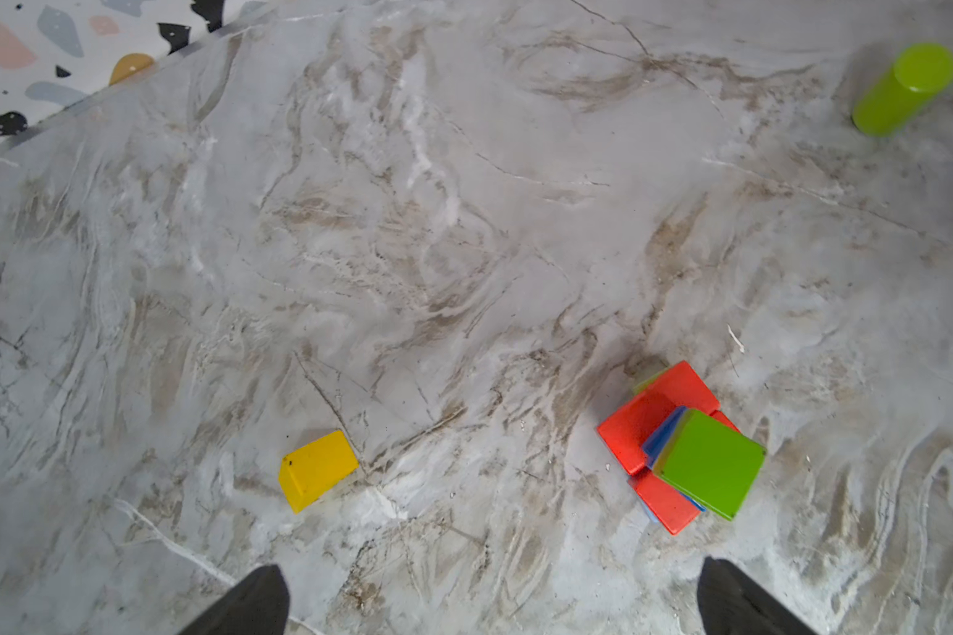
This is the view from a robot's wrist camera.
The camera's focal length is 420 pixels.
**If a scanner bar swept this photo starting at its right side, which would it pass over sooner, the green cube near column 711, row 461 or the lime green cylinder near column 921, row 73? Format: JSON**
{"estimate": "the lime green cylinder"}

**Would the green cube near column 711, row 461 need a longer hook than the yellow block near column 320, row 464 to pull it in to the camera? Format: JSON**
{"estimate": "no"}

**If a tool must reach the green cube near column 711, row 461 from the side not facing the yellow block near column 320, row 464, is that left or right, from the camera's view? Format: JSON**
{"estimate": "right"}

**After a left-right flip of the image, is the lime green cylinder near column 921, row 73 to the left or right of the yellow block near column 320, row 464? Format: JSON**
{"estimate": "left"}

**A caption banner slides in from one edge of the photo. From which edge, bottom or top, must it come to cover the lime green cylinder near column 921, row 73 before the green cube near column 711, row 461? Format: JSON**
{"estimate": "top"}

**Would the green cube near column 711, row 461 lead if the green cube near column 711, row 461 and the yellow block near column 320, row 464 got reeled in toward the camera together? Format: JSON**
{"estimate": "yes"}

